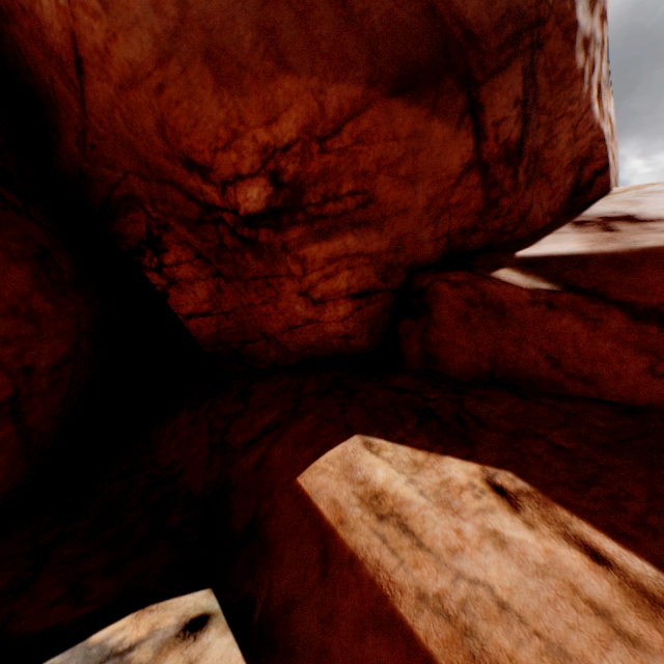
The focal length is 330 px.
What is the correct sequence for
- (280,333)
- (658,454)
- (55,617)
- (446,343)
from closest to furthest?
(55,617)
(658,454)
(446,343)
(280,333)

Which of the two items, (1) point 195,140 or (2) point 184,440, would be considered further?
(2) point 184,440

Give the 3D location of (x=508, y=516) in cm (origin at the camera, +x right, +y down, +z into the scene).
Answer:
(174, 181, 327)

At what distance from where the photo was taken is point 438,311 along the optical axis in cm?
546

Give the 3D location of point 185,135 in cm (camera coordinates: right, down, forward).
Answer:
(-197, -264, 446)

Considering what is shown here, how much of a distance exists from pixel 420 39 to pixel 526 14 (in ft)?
4.92

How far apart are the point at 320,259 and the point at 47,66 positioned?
16.1ft

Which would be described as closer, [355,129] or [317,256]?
[355,129]

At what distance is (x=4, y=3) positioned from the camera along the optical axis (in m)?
4.61

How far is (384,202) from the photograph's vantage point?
512 centimetres

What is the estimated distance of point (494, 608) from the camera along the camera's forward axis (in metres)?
2.73

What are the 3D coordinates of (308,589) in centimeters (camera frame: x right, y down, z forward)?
(-23, 257, 331)

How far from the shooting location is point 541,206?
6301mm

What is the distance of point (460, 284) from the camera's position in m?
5.25

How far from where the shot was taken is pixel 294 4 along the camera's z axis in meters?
4.09

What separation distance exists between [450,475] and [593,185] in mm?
6883

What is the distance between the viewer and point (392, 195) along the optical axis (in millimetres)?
5102

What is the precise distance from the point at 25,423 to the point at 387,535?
4993mm

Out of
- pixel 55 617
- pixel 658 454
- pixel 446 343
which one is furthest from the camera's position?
pixel 446 343

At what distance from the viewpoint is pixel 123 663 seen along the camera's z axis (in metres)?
2.77

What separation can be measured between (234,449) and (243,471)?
2.41 feet

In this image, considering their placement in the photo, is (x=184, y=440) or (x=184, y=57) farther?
(x=184, y=440)

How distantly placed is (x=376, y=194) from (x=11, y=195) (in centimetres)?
501
